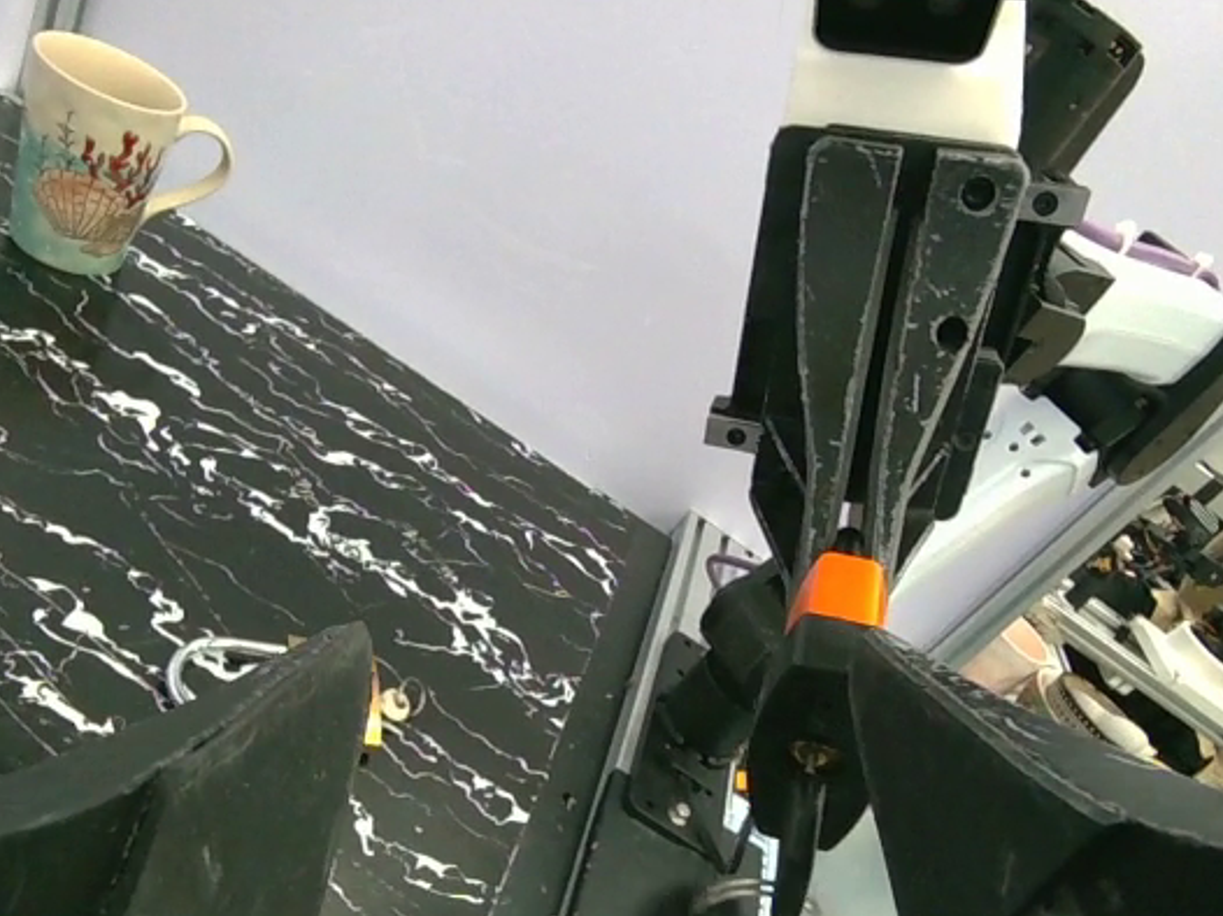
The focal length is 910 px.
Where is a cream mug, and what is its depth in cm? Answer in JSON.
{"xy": [105, 117], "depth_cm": 57.9}
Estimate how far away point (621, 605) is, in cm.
73.6
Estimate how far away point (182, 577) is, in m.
0.509
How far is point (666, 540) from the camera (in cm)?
88.1
